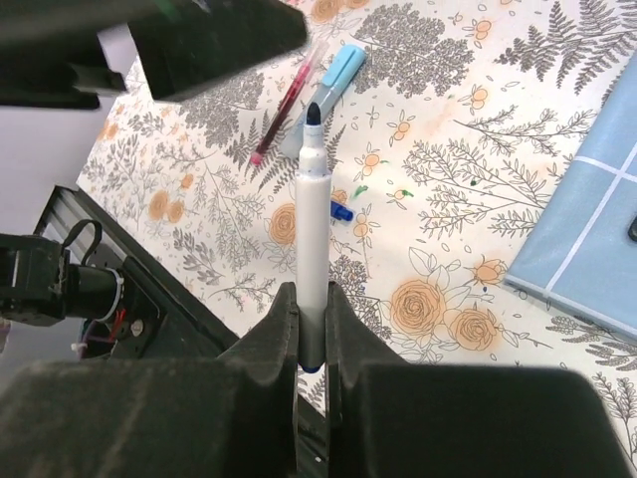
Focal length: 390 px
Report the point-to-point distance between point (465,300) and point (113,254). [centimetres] about 46.1 cm
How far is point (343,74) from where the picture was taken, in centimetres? about 35.3 cm
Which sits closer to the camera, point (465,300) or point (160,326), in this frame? point (465,300)
